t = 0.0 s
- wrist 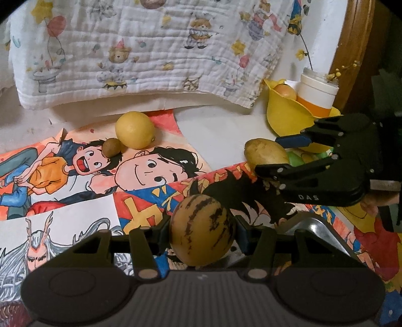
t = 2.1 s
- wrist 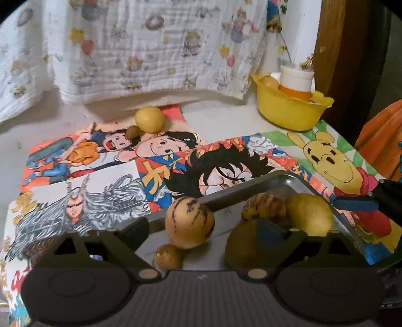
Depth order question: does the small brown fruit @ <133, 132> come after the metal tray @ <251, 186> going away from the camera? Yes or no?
Yes.
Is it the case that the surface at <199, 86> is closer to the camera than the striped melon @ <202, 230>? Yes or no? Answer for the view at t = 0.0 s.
No.
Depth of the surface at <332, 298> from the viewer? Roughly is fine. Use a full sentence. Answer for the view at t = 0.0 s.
The surface at <332, 298> has a depth from the camera of 4 cm.
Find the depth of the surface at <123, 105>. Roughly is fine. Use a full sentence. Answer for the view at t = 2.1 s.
Relative to the camera, the surface at <123, 105> sits at a depth of 34 cm.
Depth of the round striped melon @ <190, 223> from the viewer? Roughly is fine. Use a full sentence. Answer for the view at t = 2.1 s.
The distance from the camera to the round striped melon @ <190, 223> is 17 cm.
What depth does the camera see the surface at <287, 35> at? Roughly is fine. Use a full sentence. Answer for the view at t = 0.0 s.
Seen from the camera, the surface at <287, 35> lies at a depth of 30 cm.
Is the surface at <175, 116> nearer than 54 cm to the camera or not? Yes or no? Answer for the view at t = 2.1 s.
Yes.
